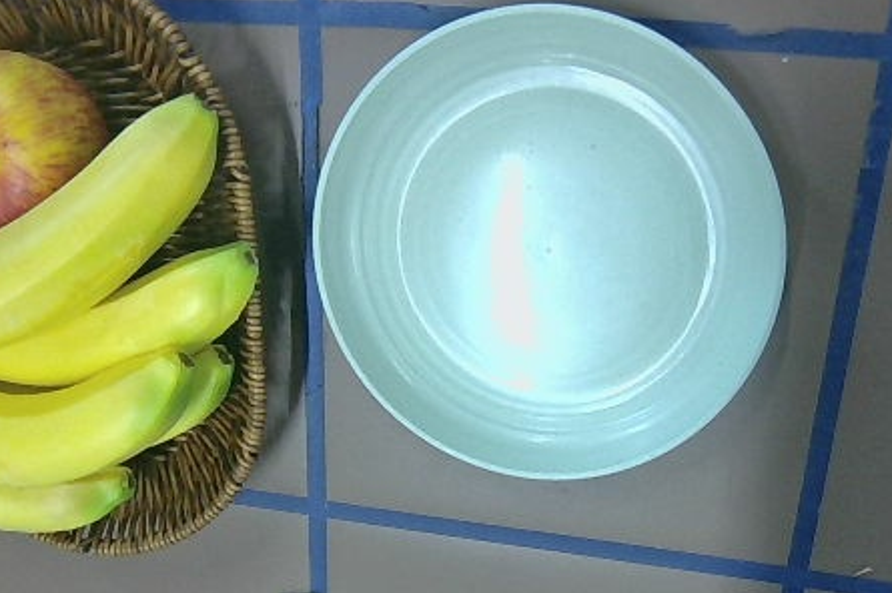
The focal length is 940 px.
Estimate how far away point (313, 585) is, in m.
0.49
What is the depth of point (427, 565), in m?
0.47
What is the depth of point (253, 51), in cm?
40.3
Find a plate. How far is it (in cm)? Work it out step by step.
Location: (548, 241)
Edges: (551, 5), (551, 479)
Size in the image = 479 − 5 = 474 px
Real size ≈ 19.6 cm
Depth = focal length × real size ÷ size in the image = 940 × 19.6 ÷ 474 = 38.9 cm
